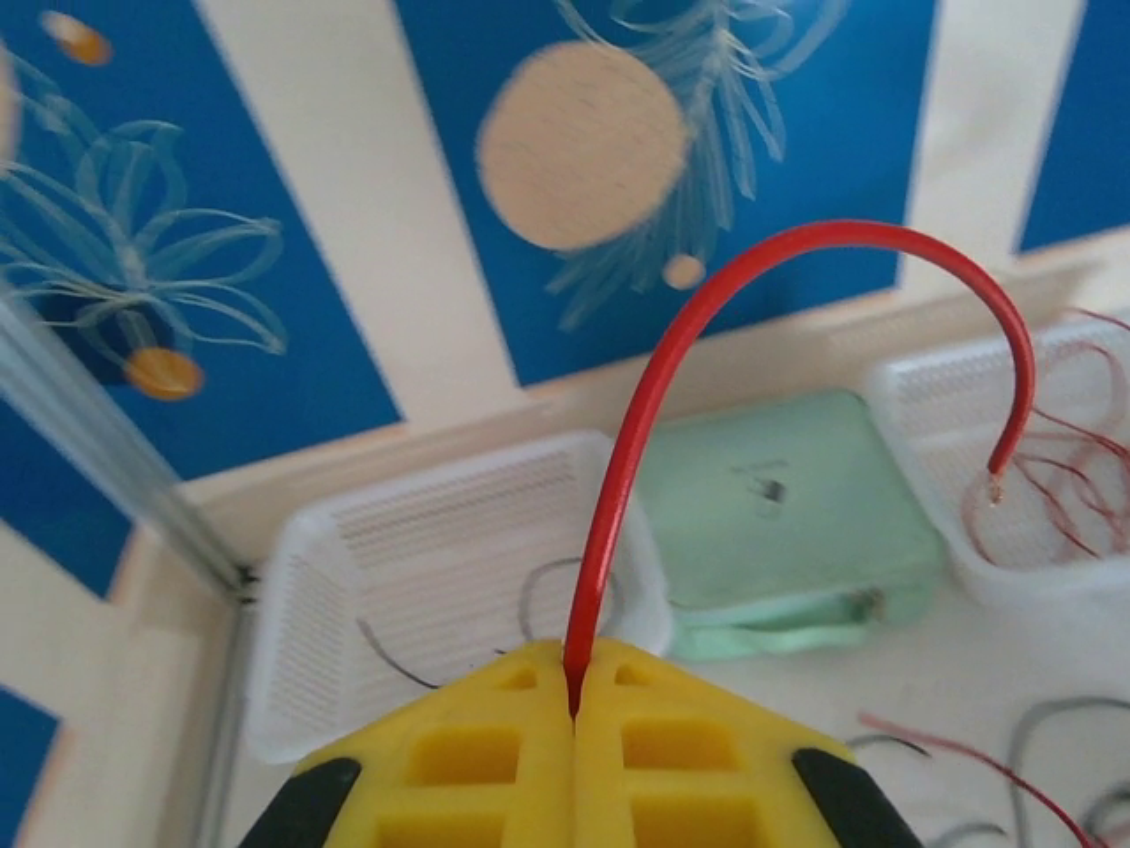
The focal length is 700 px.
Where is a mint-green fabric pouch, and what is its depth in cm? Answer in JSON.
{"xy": [795, 534], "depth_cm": 59.0}
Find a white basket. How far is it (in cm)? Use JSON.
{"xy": [436, 555], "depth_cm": 74.0}
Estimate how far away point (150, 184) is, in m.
0.535
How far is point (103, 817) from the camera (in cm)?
56.5
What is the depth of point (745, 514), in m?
0.612
